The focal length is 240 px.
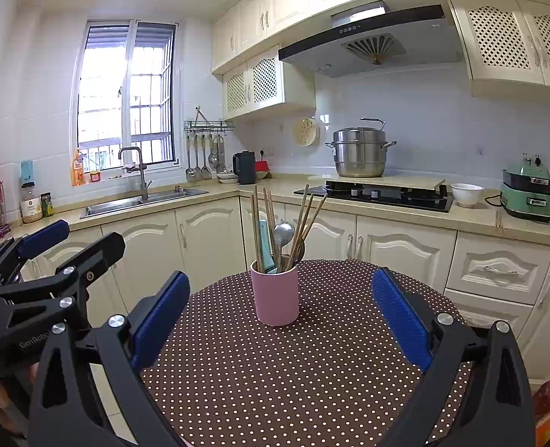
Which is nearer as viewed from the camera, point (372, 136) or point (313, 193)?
point (372, 136)

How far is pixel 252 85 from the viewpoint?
4.909 feet

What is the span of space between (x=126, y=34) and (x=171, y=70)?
0.577m

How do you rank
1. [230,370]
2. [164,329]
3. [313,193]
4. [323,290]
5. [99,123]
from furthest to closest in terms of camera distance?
[99,123]
[313,193]
[323,290]
[230,370]
[164,329]

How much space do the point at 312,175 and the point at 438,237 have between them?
1.158 meters

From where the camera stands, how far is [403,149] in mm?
1152

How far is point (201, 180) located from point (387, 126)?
1428 millimetres

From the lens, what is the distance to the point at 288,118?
1729 millimetres

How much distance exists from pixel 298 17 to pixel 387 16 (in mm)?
574

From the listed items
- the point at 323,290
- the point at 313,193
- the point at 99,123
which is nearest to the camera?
the point at 323,290

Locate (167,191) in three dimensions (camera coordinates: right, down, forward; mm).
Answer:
(-801, -229, 1614)

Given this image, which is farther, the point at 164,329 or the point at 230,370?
the point at 230,370

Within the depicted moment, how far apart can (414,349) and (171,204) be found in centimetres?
125.9

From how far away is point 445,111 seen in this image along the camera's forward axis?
892 millimetres

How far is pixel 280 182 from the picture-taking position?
63.82 inches

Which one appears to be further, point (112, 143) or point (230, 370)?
point (112, 143)

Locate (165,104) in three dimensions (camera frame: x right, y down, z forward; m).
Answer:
(-0.905, -0.953, 1.593)

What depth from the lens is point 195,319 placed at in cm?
40.7

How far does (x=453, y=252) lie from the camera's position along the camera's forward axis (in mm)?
617

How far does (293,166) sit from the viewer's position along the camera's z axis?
5.996 feet

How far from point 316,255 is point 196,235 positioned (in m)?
0.676

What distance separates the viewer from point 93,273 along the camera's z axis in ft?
0.315

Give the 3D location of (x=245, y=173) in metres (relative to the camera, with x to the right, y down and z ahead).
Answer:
(-0.208, -0.347, 1.615)
